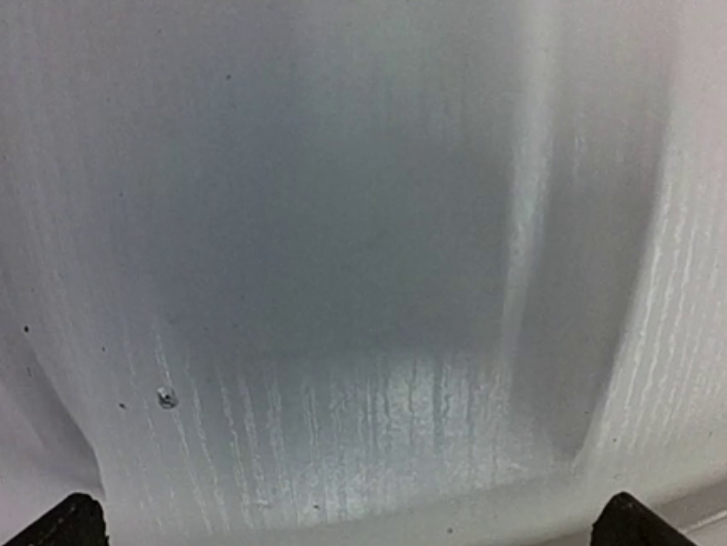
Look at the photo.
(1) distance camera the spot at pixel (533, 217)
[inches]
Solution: 3.2 in
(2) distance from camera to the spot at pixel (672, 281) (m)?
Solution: 0.090 m
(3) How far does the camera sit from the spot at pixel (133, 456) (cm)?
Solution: 9.7 cm
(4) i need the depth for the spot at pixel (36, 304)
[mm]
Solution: 82 mm
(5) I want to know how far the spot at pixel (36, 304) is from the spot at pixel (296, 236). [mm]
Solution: 44 mm
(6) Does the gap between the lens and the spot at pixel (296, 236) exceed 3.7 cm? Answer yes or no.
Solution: Yes
